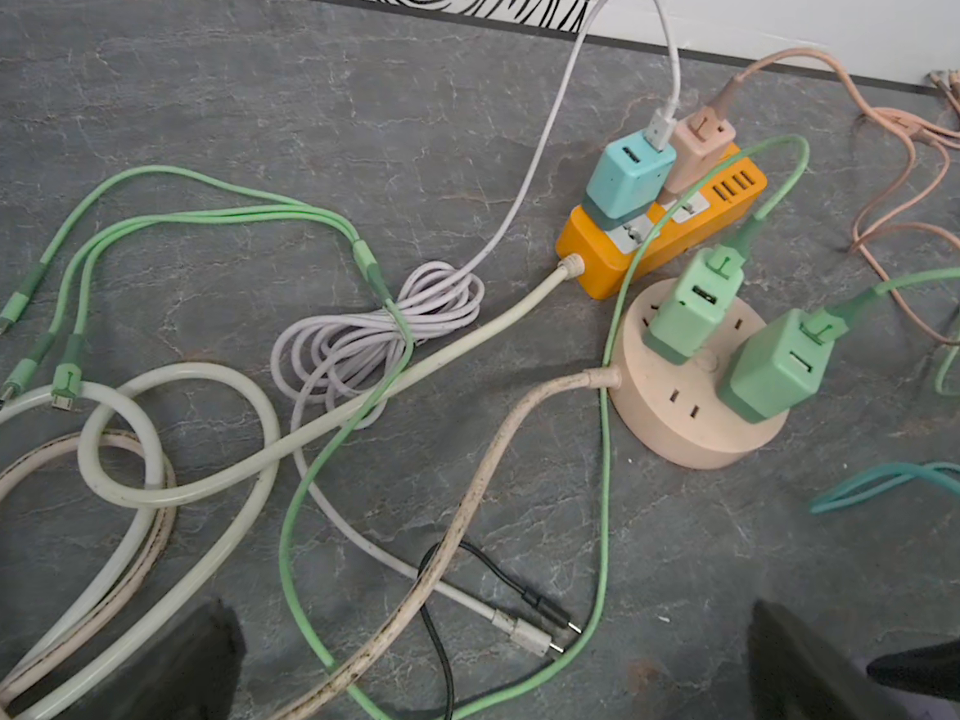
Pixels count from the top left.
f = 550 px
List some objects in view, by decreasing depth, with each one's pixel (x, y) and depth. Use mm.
orange power strip: [606, 256], 324 mm
blue charger plug: [630, 174], 296 mm
round beige power strip: [677, 411], 286 mm
green charger plug: [701, 299], 266 mm
green charger plug: [783, 365], 256 mm

